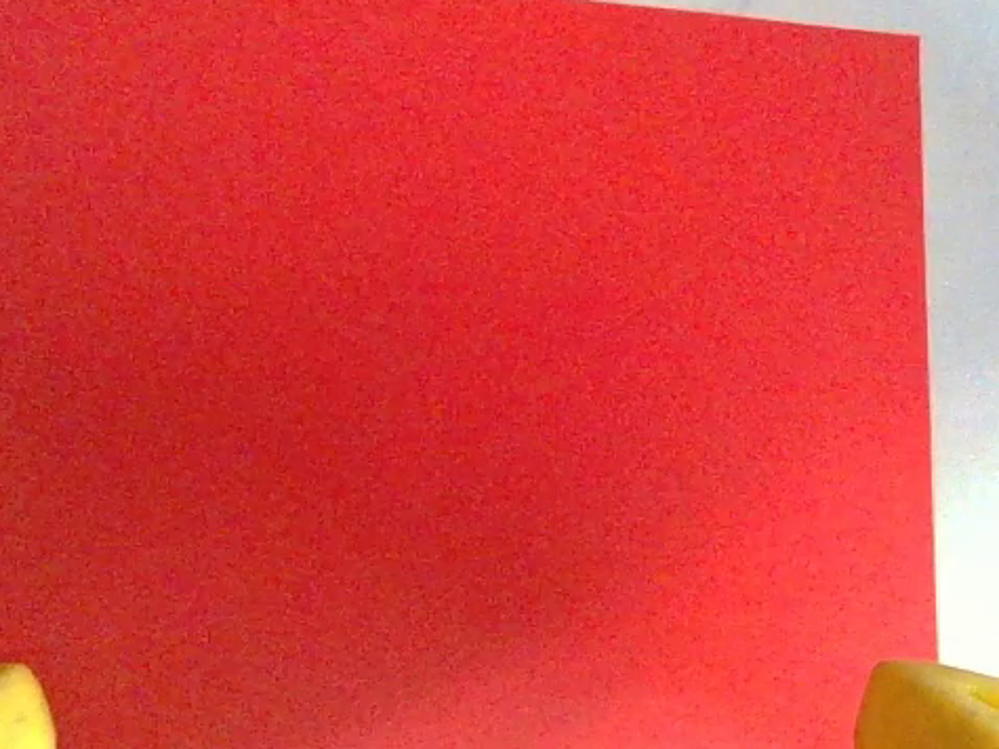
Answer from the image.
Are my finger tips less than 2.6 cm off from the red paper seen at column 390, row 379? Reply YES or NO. NO
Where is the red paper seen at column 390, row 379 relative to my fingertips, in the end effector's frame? left: 0.8 cm, up: 2.7 cm, forward: 2.9 cm
